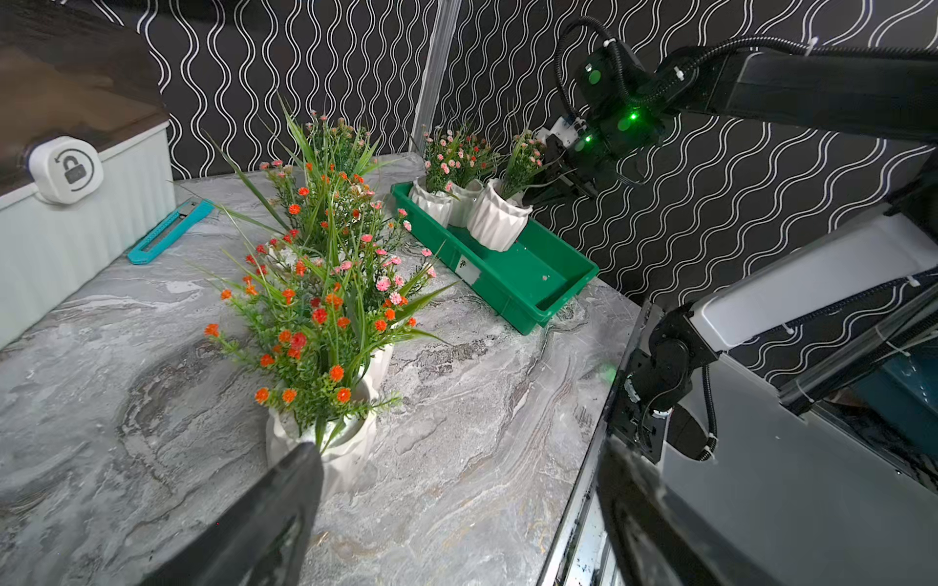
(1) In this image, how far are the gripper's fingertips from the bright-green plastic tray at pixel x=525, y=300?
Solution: About 42.7 centimetres
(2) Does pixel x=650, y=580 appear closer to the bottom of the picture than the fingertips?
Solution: Yes
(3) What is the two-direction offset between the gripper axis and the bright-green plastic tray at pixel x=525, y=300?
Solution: 10.0 centimetres to the right; 17.1 centimetres down
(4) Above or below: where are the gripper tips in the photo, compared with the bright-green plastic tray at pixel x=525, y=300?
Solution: Below
